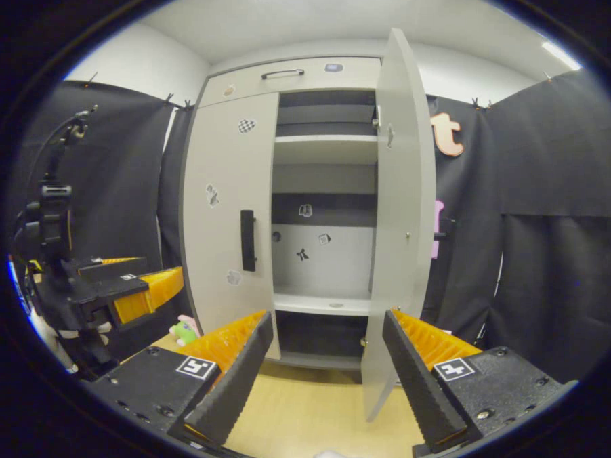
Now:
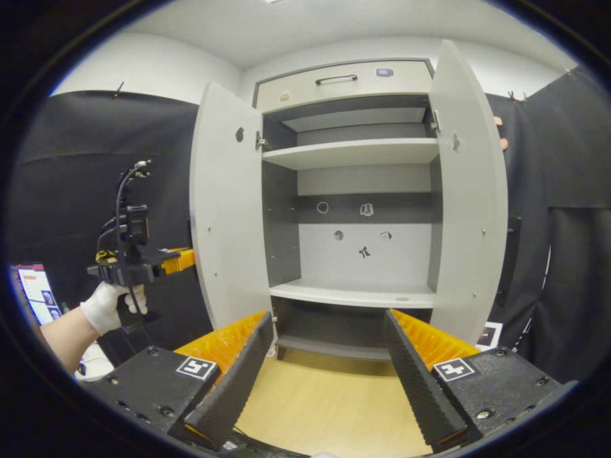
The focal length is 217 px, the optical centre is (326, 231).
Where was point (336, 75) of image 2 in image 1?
[284, 69]
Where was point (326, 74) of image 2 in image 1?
[274, 68]
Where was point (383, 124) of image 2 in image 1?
[329, 123]
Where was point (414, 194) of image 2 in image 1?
[356, 195]
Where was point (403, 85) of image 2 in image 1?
[350, 81]
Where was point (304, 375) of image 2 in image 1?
hidden
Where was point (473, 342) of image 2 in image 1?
hidden
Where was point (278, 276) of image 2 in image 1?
hidden
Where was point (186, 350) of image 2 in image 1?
on the gripper
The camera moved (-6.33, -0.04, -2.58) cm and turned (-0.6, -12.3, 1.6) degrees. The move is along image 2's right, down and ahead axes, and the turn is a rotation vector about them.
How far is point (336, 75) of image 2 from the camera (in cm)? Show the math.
Same point in image 1: (284, 69)
Lens distortion: too large to triangulate
Estimated depth ≈ 46.5 cm
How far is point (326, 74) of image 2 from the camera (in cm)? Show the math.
Same point in image 1: (274, 68)
Lens distortion: too large to triangulate
Estimated depth ≈ 47.4 cm
